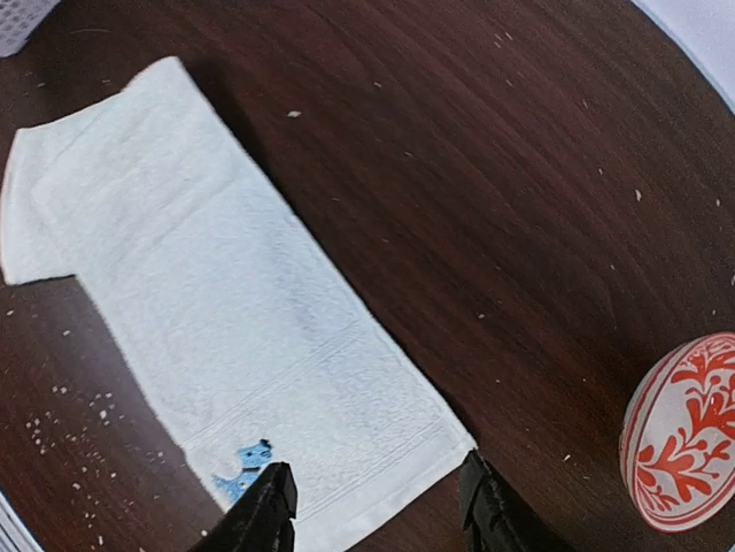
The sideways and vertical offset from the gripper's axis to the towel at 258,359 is 6 centimetres to the left and 4 centimetres down.
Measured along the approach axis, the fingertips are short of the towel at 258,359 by 11 centimetres.
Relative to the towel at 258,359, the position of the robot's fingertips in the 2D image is lower.
